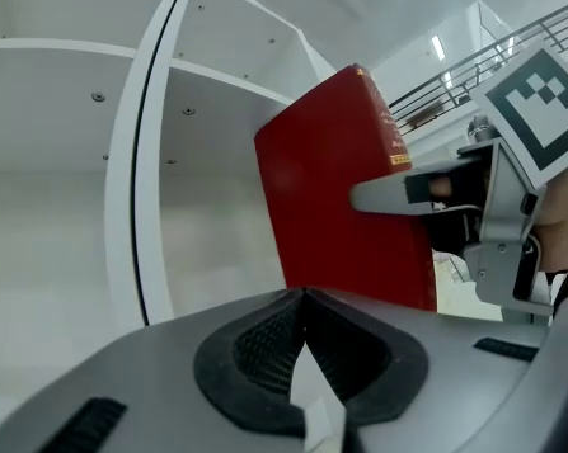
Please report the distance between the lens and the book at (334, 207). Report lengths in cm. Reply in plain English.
The z-distance from the camera to the book at (334, 207) is 18.1 centimeters.
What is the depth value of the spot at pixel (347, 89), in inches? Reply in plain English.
The z-distance from the camera to the spot at pixel (347, 89) is 5.9 inches.
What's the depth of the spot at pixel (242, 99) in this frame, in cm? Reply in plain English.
The distance between the lens and the spot at pixel (242, 99) is 19.0 centimeters.
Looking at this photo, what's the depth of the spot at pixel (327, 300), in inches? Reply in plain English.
Along the camera's viewing axis, the spot at pixel (327, 300) is 3.8 inches out.
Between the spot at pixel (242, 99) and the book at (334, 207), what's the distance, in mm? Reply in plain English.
Between the spot at pixel (242, 99) and the book at (334, 207), the distance is 163 millimeters.
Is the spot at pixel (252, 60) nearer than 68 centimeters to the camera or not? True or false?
True.
